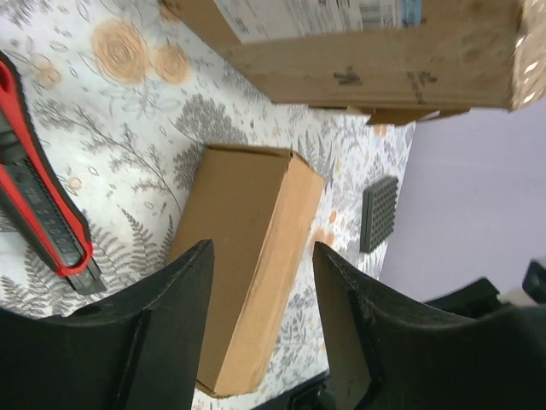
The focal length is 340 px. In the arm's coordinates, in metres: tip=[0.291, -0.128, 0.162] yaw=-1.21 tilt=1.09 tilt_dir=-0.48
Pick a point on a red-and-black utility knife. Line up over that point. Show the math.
Red-and-black utility knife: at (35, 201)
Going straight down, the gripper lands at: (96, 205)
Gap right in the picture ≈ -0.040 m
Gap up in the picture ≈ 0.012 m
Picture right, in the arm's axes = (cos(yaw), sin(yaw)) = (cos(-1.21), sin(-1.21)) = (0.353, -0.936)
Picture up, in the arm's axes = (-sin(yaw), cos(yaw)) = (0.936, 0.353)
Move = gap right * picture right + gap up * picture up = -0.040 * (0.353, -0.936) + 0.012 * (0.936, 0.353) = (-0.003, 0.042) m
Goal = tip + move = (0.291, -0.128) + (-0.003, 0.042) = (0.288, -0.086) m
Distance to move = sqrt((-0.003)^2 + 0.042^2) = 0.042 m
Lined up already (within 0.02 m)? 0.042 >= 0.02, so no
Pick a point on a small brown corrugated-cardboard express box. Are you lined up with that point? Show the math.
Small brown corrugated-cardboard express box: at (254, 196)
Going straight down, the gripper lands at: (96, 205)
Gap right in the picture ≈ 0.083 m
Gap up in the picture ≈ 0.002 m
Picture right, in the arm's axes = (cos(yaw), sin(yaw)) = (cos(-1.21), sin(-1.21)) = (0.353, -0.936)
Picture up, in the arm's axes = (-sin(yaw), cos(yaw)) = (0.936, 0.353)
Move = gap right * picture right + gap up * picture up = 0.083 * (0.353, -0.936) + 0.002 * (0.936, 0.353) = (0.031, -0.077) m
Goal = tip + move = (0.291, -0.128) + (0.031, -0.077) = (0.322, -0.205) m
Distance to move = sqrt(0.031^2 + (-0.077)^2) = 0.083 m
Lined up (within 0.02 m)? 0.083 >= 0.02, so no
